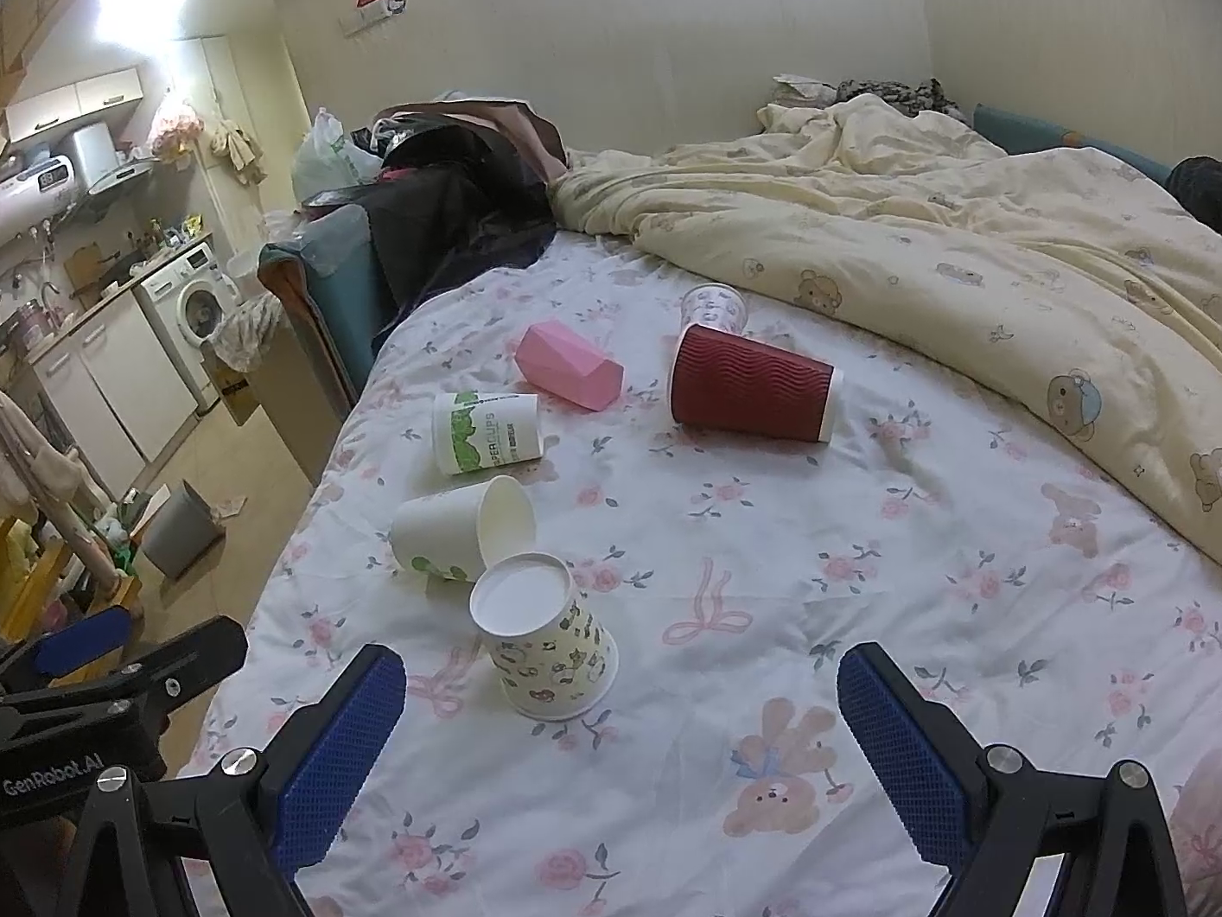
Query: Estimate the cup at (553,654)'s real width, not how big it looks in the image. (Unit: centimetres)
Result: Roughly 5.6 centimetres.
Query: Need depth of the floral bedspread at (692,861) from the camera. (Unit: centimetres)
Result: It's 19.8 centimetres away.
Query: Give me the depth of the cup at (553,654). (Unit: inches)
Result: That's 9.8 inches.
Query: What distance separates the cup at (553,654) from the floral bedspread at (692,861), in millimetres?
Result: Best guess: 121 millimetres.
